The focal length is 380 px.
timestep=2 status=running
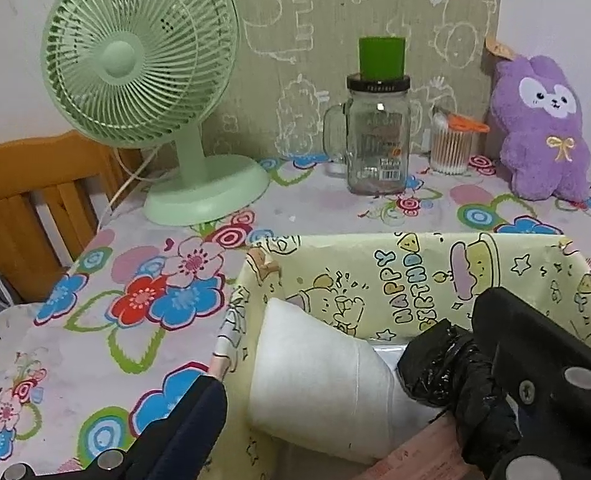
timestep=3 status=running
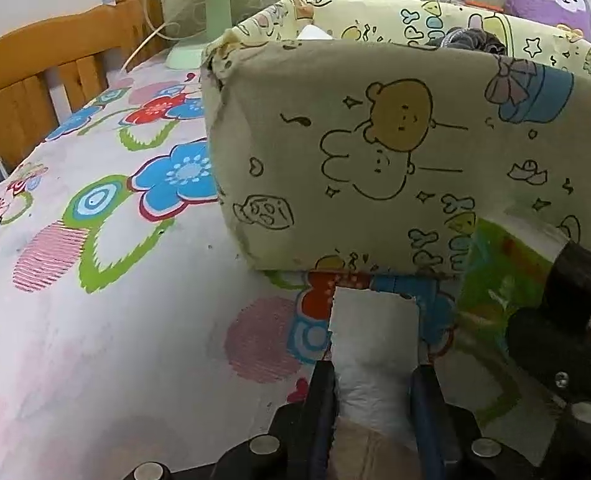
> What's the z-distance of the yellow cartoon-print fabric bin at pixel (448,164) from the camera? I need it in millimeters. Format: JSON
{"result_mm": 112}
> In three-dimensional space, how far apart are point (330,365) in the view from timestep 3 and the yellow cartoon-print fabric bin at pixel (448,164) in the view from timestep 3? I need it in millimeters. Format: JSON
{"result_mm": 73}
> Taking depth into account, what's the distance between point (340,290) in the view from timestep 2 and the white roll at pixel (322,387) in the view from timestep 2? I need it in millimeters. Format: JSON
{"result_mm": 65}
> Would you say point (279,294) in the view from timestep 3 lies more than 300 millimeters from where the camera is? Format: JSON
{"result": false}
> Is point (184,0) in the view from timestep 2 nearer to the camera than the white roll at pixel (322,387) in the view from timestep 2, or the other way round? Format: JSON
{"result": "white roll at pixel (322,387) in the view from timestep 2"}
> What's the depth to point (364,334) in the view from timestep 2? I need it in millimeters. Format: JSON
{"result_mm": 241}
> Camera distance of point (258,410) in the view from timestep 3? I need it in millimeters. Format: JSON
{"result_mm": 123}
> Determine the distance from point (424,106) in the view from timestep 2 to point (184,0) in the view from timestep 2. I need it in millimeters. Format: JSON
{"result_mm": 375}
